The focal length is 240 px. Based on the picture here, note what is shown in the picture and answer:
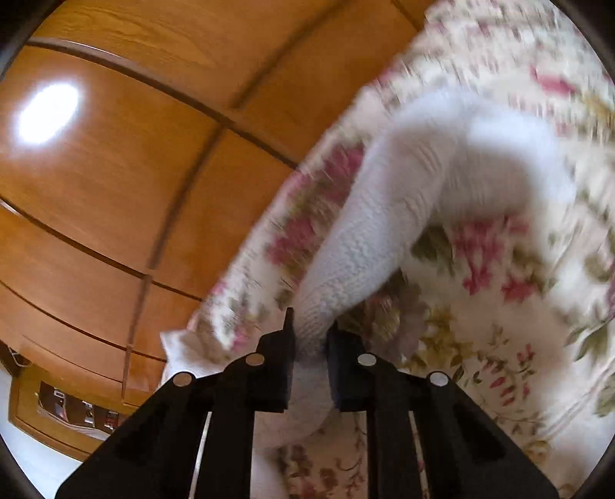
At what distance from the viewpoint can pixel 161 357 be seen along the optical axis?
67.7cm

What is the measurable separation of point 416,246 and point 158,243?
1.545 feet

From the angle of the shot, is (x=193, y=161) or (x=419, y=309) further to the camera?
(x=193, y=161)

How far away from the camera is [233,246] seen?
1.600ft

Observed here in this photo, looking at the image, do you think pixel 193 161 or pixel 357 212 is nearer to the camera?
pixel 357 212

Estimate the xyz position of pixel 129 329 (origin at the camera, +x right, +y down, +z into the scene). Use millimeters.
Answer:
(-547, 228, 553)

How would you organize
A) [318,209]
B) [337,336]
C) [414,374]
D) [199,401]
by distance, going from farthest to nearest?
[318,209], [414,374], [337,336], [199,401]

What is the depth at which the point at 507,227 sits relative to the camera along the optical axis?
123 mm

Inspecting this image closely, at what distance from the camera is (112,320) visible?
509 mm

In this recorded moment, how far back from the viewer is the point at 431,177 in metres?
0.110

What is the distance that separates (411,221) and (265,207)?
0.374 meters

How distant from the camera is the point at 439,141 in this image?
0.365 feet

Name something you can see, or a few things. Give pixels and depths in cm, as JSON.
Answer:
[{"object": "sleeve", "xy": [368, 230], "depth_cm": 10.9}, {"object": "bedspread", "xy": [499, 345], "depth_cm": 10.0}]

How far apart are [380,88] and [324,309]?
1.191 feet

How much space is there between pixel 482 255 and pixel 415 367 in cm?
9.2

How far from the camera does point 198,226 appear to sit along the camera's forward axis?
43.6cm

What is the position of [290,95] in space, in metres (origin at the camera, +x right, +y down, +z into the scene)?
(-0.027, -0.262, 0.320)

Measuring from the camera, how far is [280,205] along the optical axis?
37.5 cm
